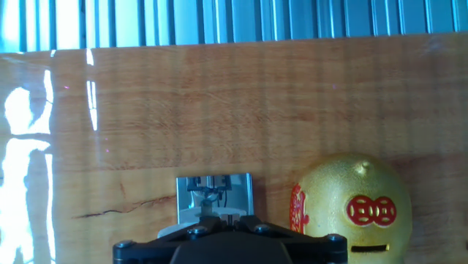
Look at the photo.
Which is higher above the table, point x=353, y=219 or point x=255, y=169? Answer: point x=353, y=219
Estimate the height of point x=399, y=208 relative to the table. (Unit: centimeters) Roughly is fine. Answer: 11
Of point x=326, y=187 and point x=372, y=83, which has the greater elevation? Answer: point x=326, y=187
